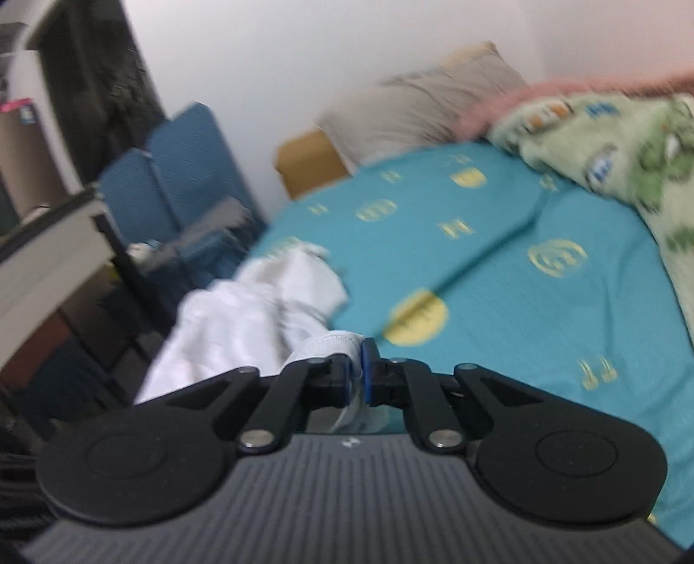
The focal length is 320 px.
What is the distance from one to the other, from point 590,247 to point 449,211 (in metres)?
0.247

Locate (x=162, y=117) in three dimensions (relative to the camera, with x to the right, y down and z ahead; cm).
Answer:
(-88.7, -70.5, 118.8)

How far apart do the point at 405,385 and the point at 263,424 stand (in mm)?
44

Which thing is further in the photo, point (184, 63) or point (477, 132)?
point (184, 63)

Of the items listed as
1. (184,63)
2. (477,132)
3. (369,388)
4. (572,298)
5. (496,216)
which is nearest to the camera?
(369,388)

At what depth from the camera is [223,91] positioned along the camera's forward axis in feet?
3.605

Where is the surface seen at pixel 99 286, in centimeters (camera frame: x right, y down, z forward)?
(-117.3, 8.1, 115.5)

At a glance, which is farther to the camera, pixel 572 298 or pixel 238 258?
pixel 238 258

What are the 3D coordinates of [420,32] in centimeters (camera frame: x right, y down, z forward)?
(24.5, -85.7, 92.1)

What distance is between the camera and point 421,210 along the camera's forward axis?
0.564 m

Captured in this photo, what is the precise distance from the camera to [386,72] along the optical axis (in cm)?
100.8

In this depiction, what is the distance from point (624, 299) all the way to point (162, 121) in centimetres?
166.3

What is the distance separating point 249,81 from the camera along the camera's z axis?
107.2 centimetres

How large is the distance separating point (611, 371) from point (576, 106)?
1.700 feet

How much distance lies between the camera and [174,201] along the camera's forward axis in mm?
1285

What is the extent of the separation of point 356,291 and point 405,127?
66.8 centimetres

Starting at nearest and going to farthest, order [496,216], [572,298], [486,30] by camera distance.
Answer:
[572,298] → [496,216] → [486,30]

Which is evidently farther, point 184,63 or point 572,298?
point 184,63

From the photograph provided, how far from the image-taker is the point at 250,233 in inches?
43.29

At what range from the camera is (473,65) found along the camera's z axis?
850 mm

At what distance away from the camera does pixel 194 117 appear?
1136 mm

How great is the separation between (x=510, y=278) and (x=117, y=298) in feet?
4.460

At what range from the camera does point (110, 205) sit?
1270 mm
